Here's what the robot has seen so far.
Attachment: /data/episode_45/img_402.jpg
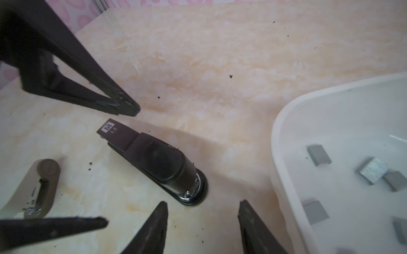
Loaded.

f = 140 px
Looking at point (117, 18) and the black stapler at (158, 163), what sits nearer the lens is the black stapler at (158, 163).
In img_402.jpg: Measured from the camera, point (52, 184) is 18.6 centimetres away.
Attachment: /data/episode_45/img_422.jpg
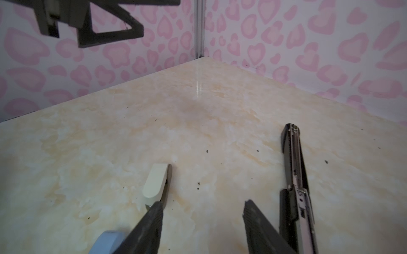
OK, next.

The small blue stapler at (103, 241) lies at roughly 15.0 centimetres from the camera.
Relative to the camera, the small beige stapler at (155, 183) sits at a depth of 18.7 centimetres.
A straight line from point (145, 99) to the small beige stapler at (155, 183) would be 27.5 centimetres long.
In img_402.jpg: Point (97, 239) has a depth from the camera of 14.8 centimetres.
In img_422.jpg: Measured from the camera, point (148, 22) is 52.3 centimetres away.
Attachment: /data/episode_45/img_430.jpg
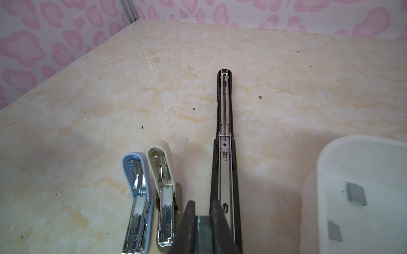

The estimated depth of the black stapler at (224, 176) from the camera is 16.6 centimetres.
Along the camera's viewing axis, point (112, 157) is 23.2 centimetres out.
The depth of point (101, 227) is 17.8 centimetres.
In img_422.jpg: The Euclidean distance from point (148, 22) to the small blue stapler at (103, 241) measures 61.0 centimetres.
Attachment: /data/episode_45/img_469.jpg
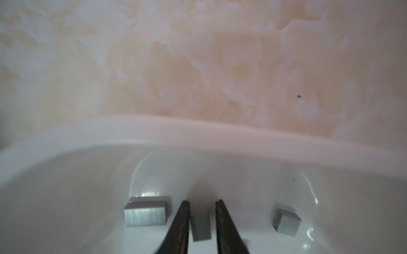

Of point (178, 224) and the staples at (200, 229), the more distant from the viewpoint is the staples at (200, 229).
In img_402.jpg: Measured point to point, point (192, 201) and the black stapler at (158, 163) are 6.2 centimetres apart.
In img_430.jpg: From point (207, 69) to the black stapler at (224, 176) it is 24.4 centimetres.
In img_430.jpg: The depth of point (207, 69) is 33.2 centimetres.
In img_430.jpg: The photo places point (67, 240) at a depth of 17.5 centimetres.
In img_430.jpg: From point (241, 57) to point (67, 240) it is 42.0 centimetres.
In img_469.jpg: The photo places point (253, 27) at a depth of 8.8 centimetres.
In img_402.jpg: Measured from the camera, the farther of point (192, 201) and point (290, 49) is point (290, 49).
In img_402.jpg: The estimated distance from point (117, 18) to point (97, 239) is 57.0 centimetres.
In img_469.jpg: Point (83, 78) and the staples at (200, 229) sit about 11.8 centimetres from each other.
